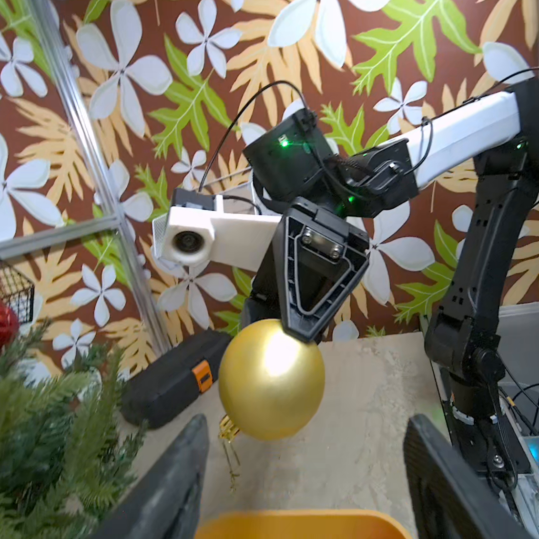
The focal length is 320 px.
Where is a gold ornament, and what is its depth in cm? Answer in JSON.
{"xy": [270, 373], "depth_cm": 15.7}
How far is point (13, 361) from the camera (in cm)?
24.7
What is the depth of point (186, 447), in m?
0.079
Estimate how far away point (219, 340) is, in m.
0.753
